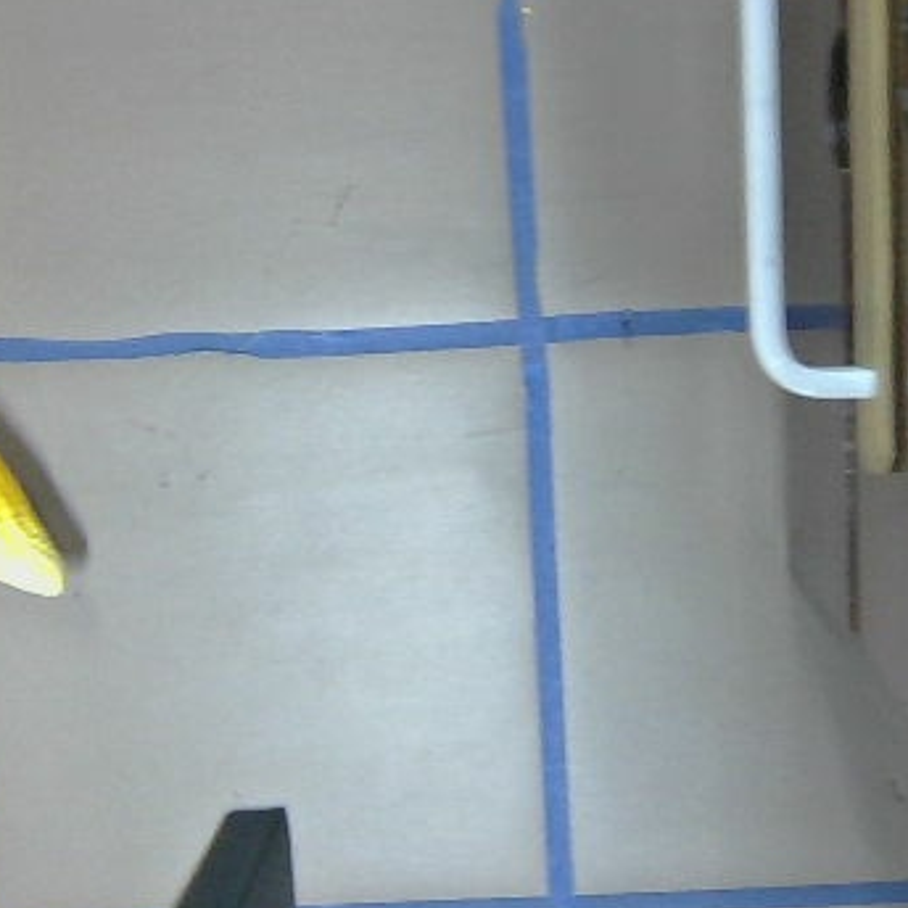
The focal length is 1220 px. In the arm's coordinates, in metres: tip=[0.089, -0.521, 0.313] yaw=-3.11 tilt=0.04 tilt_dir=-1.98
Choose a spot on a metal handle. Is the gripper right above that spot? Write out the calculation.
Metal handle: pixel (867, 378)
Spot straight below the gripper: (585, 472)
Gap right in the image ~ 0.070 m
Gap up in the image ~ 0.046 m
Image right, in the arm's axes = (cos(yaw), sin(yaw)) = (cos(-3.11), sin(-3.11)) = (-1.000, -0.032)
Image up, in the arm's axes = (-sin(yaw), cos(yaw)) = (0.032, -1.000)
Move = gap right * image right + gap up * image up = 0.070 * (-1.000, -0.032) + 0.046 * (0.032, -1.000) = (-0.069, -0.048) m
Target = tip + move = (0.089, -0.521) + (-0.069, -0.048) = (0.020, -0.569) m
Length of the move = sqrt((-0.069)**2 + (-0.048)**2) = 0.084 m
Lined up (within 0.02 m)? 0.084 >= 0.02, so no
